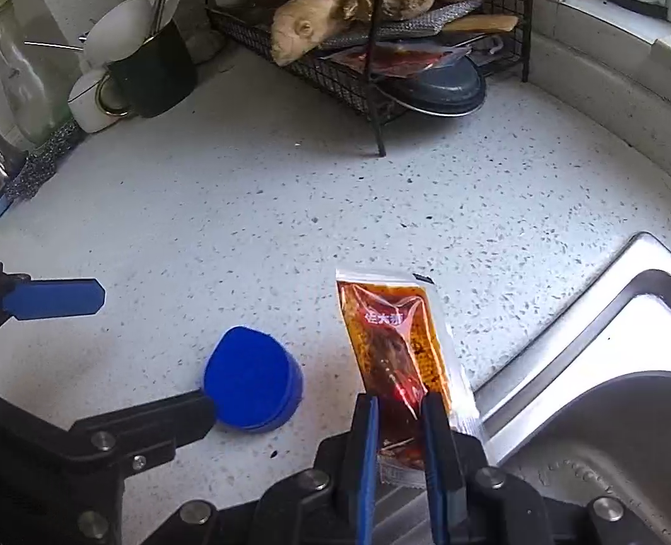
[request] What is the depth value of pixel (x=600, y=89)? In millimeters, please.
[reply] 193 mm
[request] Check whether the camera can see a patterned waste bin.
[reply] no
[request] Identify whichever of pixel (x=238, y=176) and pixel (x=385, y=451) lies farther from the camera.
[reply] pixel (x=238, y=176)
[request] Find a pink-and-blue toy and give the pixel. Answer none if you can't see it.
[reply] none
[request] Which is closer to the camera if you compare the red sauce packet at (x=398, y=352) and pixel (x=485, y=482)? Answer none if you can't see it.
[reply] pixel (x=485, y=482)
